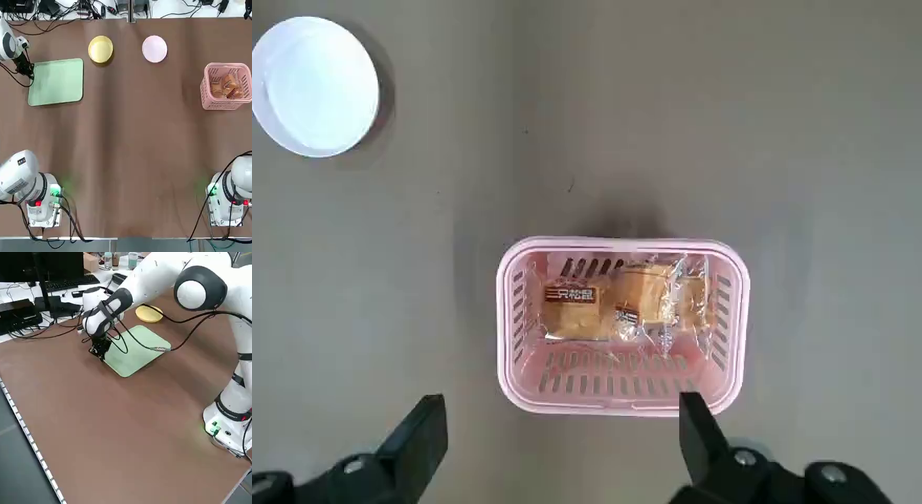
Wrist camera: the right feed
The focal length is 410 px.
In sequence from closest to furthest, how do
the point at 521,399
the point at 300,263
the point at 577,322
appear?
1. the point at 521,399
2. the point at 577,322
3. the point at 300,263

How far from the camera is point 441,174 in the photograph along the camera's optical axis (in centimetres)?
58.2

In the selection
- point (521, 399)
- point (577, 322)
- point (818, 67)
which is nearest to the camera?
point (521, 399)

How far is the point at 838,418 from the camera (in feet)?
1.991

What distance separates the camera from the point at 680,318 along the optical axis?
495 mm

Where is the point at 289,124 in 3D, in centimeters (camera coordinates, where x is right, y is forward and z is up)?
(-42.8, 57.5, 18.5)

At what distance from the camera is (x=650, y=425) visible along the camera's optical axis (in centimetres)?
62.1

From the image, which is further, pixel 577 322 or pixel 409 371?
pixel 409 371

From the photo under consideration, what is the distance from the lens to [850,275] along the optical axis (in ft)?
1.898

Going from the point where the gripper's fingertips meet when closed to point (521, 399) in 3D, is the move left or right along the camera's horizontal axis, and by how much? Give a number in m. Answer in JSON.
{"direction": "left", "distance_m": 0.068}

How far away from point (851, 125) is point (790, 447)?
478 millimetres

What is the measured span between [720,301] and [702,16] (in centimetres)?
38.0

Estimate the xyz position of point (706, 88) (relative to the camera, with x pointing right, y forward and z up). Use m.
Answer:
(0.162, 0.552, 0.225)

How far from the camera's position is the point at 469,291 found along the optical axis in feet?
1.982

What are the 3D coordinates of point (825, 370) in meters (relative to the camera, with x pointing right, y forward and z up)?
(0.352, 0.598, -0.172)

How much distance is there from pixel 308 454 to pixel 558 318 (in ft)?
1.628

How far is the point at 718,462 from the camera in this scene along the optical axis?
98mm

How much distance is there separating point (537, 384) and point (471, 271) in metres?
0.201

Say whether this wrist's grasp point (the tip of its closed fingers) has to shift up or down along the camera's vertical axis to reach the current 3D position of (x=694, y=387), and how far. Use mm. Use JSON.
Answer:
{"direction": "down", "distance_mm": 107}

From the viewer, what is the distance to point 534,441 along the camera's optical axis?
632 millimetres

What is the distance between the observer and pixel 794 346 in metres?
0.596

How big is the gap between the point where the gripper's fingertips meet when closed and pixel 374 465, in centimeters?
7.2

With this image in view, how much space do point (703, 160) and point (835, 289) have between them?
0.887 ft

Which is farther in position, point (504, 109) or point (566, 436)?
point (566, 436)

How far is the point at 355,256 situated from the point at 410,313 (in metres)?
0.119

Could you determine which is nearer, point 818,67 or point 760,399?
point 818,67

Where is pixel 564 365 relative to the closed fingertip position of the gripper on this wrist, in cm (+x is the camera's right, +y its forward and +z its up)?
(-2.4, 39.5, -9.7)
